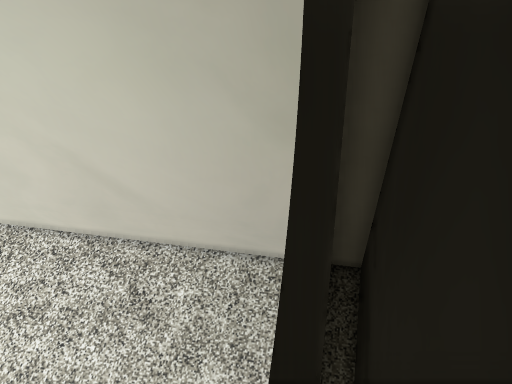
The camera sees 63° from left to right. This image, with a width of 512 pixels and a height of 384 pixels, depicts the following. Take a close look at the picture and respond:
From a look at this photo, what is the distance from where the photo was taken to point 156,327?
1.13 m

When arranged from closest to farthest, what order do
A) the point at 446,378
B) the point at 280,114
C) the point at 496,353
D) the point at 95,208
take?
1. the point at 496,353
2. the point at 446,378
3. the point at 280,114
4. the point at 95,208

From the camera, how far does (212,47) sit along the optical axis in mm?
573

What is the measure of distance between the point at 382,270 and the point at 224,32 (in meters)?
0.42

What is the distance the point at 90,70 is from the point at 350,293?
825 millimetres

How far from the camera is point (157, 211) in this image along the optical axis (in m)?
1.07

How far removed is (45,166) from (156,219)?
29.6cm

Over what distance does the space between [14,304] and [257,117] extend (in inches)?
38.82

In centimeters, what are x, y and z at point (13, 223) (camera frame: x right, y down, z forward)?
(-77.9, 10.1, 134.5)

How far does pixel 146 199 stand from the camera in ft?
3.34

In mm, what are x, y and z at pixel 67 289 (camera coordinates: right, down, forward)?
(-548, 283, 1216)

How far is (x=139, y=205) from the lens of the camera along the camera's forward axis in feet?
3.46

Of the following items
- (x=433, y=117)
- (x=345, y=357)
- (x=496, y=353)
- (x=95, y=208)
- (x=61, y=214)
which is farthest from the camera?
(x=61, y=214)

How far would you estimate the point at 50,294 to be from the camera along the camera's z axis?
3.984 ft

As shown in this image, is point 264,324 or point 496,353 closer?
point 496,353

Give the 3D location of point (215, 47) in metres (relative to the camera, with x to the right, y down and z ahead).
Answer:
(-0.055, -0.197, 0.572)

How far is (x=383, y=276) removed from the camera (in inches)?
24.93

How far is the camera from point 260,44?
0.55 metres

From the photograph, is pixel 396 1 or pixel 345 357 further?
pixel 345 357

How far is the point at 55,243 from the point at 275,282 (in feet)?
2.29

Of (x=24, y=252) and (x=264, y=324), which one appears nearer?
(x=264, y=324)

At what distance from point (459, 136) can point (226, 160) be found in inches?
21.88

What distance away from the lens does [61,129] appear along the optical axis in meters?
0.82
